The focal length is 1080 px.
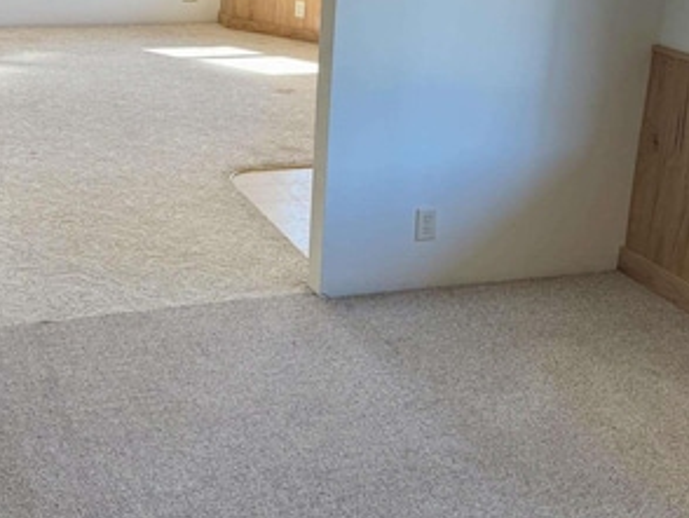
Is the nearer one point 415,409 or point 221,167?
point 415,409

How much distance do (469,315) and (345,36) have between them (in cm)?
96

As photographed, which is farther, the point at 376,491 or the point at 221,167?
the point at 221,167

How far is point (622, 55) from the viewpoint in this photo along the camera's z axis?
3.54 meters

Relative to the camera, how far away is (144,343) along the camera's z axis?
10.2ft

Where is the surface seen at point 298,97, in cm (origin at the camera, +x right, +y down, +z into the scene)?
(-25, -90, 593)

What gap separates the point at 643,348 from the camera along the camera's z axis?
3.31m

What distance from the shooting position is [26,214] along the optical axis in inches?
159

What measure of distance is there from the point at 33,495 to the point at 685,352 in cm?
192

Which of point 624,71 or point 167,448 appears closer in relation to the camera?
point 167,448

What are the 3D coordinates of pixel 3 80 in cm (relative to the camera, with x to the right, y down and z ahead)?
(-194, -101, 593)

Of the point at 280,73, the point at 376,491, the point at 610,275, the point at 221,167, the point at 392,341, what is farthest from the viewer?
the point at 280,73

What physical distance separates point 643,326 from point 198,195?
5.96 ft

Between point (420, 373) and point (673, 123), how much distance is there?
1224mm

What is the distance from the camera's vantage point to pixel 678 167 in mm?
3545

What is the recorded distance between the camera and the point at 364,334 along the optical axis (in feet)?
10.7

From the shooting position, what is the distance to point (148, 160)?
15.6ft

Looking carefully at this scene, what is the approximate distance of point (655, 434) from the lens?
9.31ft

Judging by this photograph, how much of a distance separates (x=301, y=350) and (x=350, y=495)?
712 mm

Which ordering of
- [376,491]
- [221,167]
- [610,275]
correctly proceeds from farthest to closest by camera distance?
[221,167]
[610,275]
[376,491]

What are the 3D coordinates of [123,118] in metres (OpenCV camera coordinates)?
(-1.12, -0.71, 5.35)

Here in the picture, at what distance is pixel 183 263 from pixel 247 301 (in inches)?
14.2

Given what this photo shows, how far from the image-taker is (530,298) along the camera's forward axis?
360 centimetres
